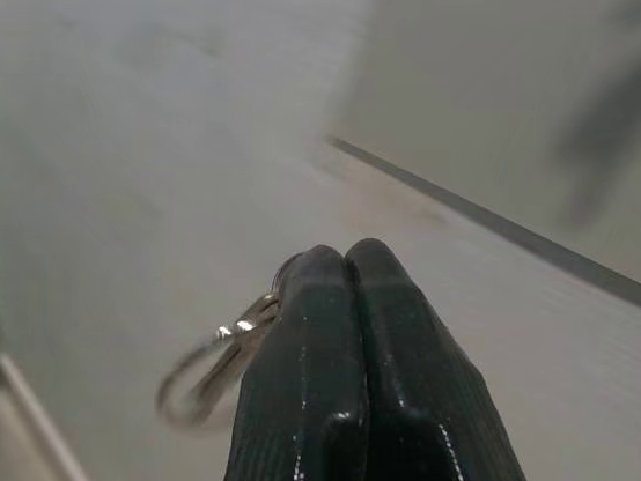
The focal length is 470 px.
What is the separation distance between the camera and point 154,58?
0.42 meters

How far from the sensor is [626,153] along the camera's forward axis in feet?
0.68

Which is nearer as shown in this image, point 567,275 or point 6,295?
point 567,275

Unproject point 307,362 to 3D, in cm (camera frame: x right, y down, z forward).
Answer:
(-0.2, 1.6, 6.1)

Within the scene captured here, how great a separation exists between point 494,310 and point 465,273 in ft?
0.08

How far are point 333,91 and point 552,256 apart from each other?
163 mm

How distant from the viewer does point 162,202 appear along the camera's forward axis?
457 mm

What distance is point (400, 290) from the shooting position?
0.242 ft

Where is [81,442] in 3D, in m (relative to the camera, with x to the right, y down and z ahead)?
(-0.417, 0.353, 0.795)

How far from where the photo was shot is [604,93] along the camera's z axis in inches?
8.19

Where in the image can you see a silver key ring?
[205,370]

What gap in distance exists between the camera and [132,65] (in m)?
0.45

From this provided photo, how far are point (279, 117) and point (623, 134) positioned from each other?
0.697 ft

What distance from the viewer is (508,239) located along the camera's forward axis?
0.811 ft

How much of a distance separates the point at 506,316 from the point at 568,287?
0.04m

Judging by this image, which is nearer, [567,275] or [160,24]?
[567,275]

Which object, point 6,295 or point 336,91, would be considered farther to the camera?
point 6,295

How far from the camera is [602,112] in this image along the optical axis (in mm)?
210
